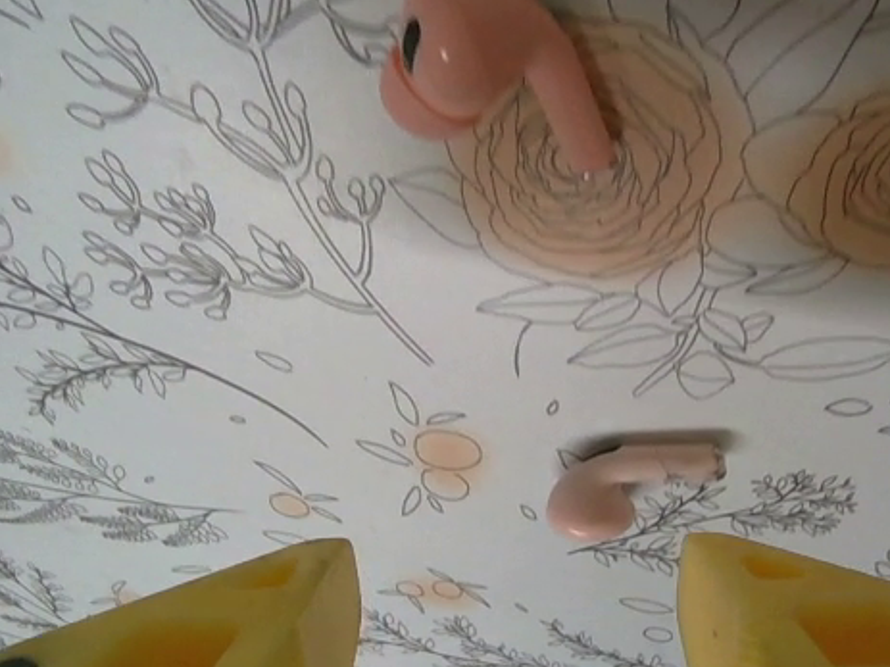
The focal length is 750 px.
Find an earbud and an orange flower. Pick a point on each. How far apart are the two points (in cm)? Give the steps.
Earbud: pixel (479, 35), depth ≈ 8.1 cm
Orange flower: pixel (671, 102), depth ≈ 9.5 cm
Difference across the image ≈ 2.4 cm
Depth difference = 9.5 − 8.1 = 1.4 cm
Total distance = √(difference across the image² + depth difference²) = √(2.4² + 1.4²) = 2.8 cm
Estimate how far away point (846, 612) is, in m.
0.07
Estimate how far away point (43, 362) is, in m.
0.14
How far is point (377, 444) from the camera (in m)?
0.14
